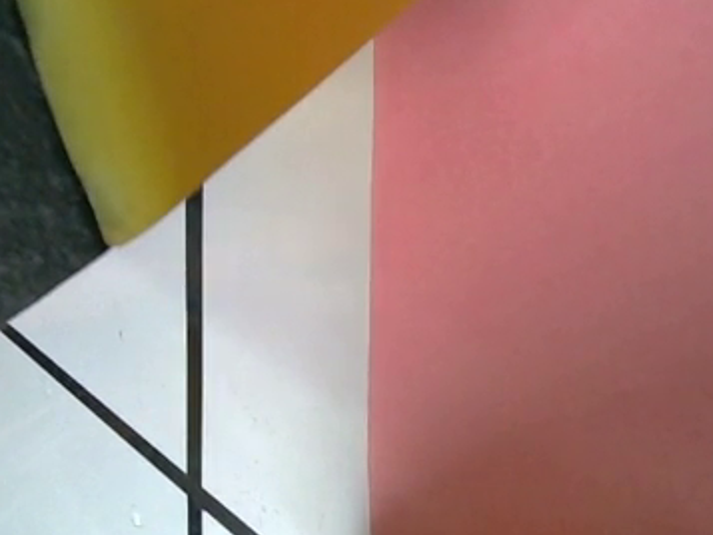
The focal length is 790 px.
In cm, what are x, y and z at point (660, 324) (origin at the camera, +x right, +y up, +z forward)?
(2.3, -0.4, 6.2)

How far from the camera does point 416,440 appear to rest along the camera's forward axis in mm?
84

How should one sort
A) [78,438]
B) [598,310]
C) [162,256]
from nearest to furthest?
[598,310], [162,256], [78,438]

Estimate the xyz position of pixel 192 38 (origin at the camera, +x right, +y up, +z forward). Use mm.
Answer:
(-9, 13, 45)

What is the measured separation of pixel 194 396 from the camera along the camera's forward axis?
115mm

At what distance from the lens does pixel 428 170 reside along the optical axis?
75mm

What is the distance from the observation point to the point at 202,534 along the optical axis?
0.122m

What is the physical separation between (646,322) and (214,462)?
7.2 centimetres

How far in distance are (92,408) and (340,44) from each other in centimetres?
10.8

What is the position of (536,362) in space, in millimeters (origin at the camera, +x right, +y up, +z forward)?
(16, -9, 71)

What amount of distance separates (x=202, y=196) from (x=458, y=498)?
5.0 cm

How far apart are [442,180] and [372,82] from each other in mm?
12

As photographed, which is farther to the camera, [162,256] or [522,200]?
[162,256]

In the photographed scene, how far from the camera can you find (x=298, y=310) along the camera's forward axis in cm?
9.3

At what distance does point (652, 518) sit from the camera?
6.6cm

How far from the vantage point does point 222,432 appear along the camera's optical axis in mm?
111

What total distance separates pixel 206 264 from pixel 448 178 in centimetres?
4.3

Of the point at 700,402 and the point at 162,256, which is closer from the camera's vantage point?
the point at 700,402

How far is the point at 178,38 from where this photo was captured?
0.146ft

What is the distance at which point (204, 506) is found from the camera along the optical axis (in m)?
0.119

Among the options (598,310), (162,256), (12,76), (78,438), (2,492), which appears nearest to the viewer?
(12,76)

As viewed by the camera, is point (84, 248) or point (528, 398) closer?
point (84, 248)

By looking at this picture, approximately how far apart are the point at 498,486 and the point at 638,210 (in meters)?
0.031
